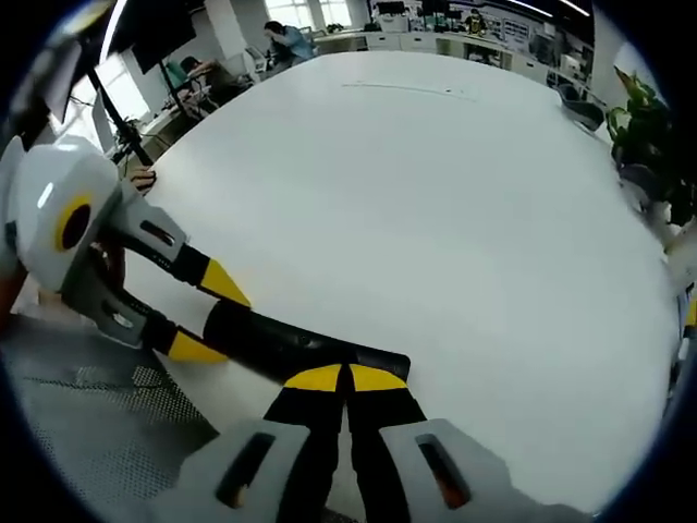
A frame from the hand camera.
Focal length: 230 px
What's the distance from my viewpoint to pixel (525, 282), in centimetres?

approximately 13.9 cm

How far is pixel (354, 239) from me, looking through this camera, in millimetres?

approximately 185 mm

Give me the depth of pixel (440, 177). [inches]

approximately 8.2 in

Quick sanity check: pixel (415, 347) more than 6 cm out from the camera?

yep

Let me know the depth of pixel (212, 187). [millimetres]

approximately 275 mm

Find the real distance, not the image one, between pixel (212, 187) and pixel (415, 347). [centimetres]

approximately 31.6 cm

